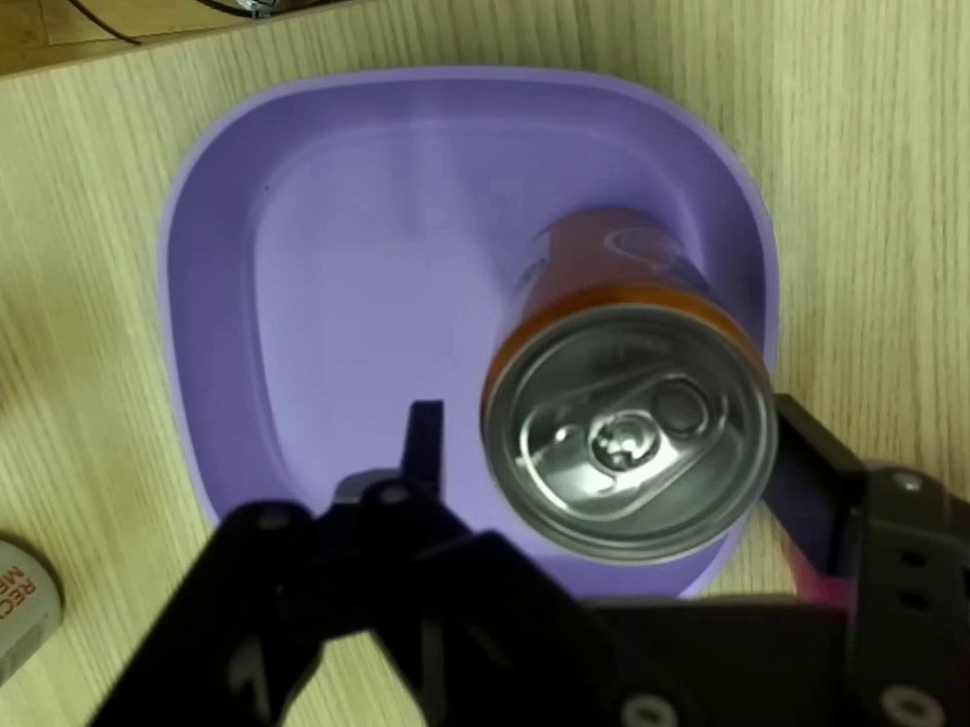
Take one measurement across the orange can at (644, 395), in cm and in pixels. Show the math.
Physical size ≈ 5.4 cm
Opposite edges: (499, 344), (775, 442)
Size in the image = √((775 - 499)² + (442 - 344)²) = 293 px
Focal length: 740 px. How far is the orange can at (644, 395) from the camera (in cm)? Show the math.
Distance = focal length × physical size / size in the image = 740 × 5.4 / 293 = 13.6 cm
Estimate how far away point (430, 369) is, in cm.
25.6
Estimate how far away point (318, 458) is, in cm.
27.5
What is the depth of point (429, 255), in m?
0.242
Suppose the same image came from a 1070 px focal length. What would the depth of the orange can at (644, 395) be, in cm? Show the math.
Distance = focal length × physical size / size in the image = 1070 × 5.4 / 293 = 19.7 cm
